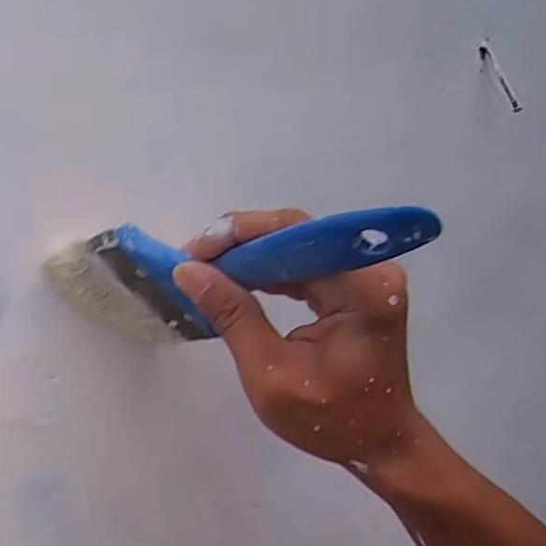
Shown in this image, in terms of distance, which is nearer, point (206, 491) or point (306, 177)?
point (206, 491)

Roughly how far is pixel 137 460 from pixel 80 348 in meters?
0.077

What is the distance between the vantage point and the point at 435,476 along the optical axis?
0.235 metres

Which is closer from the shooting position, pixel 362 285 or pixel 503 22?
pixel 362 285

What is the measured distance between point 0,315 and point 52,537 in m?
0.121

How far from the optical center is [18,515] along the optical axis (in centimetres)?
28.2

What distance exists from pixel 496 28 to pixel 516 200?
8.75 inches

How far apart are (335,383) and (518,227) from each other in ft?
1.880

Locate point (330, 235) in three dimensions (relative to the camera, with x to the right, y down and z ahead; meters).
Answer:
(0.020, -0.013, 0.186)

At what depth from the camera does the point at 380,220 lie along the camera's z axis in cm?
17.4

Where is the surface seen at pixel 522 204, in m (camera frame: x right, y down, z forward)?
(0.298, -0.082, 0.659)

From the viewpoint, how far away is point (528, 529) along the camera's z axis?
0.909 feet

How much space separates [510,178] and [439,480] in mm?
525

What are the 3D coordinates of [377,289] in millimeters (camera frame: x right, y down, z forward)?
(39, 6, 204)

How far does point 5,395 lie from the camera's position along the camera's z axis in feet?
0.890

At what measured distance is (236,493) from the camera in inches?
14.55

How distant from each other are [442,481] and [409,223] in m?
0.126

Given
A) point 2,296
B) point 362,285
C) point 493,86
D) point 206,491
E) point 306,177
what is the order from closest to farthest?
point 362,285
point 2,296
point 206,491
point 493,86
point 306,177

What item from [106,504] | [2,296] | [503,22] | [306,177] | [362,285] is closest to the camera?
[362,285]

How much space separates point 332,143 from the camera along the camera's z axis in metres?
0.571

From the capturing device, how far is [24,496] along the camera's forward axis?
0.282m

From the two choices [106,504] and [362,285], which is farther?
[106,504]

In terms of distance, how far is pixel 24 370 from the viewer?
0.276 metres
